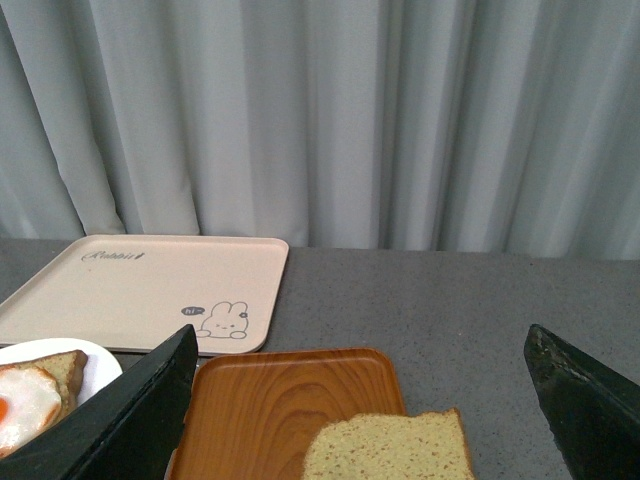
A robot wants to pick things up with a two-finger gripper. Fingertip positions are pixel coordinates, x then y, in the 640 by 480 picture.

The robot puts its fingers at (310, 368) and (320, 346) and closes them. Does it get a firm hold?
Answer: Yes

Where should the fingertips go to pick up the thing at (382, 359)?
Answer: [[308, 368], [317, 347]]

